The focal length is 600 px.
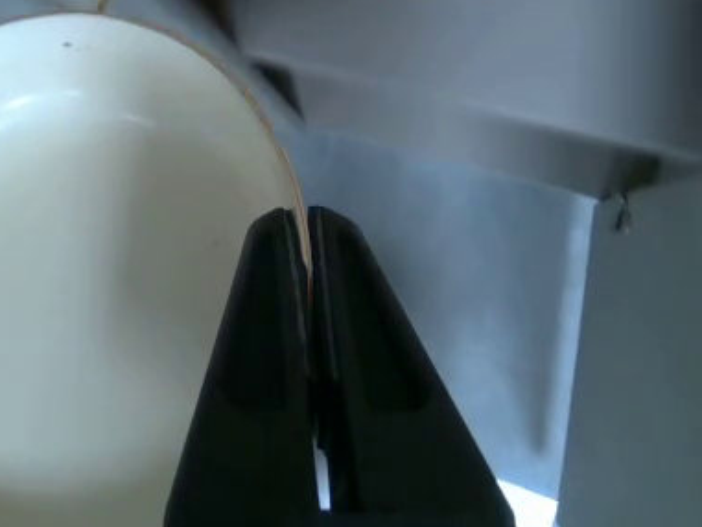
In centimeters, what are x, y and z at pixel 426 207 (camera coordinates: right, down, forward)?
(10.8, -8.4, 92.2)

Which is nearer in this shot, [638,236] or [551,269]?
[638,236]

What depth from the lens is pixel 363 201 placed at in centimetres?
93.2

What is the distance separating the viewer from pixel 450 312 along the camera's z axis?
925mm

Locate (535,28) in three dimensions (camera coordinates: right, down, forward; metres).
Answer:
(0.143, -0.186, 0.496)

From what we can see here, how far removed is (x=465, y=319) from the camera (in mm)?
922

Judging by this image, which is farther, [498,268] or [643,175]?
[498,268]

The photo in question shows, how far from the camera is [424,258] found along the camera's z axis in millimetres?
926

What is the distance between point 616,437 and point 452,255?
0.369 m

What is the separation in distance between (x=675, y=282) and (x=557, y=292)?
1.249ft

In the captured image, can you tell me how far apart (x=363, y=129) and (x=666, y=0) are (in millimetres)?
407

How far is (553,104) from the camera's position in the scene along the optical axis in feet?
1.641

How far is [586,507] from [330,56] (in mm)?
525

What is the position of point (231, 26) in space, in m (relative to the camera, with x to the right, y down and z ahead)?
(-0.108, -0.214, 0.527)

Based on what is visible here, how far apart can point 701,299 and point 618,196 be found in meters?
0.248

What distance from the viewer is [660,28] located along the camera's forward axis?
0.484 m

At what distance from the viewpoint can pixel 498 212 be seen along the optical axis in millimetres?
910

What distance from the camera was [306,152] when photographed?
36.88 inches

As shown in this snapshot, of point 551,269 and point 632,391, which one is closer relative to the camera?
point 632,391

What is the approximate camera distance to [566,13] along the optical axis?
492 mm

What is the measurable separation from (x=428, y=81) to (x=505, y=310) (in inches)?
19.04
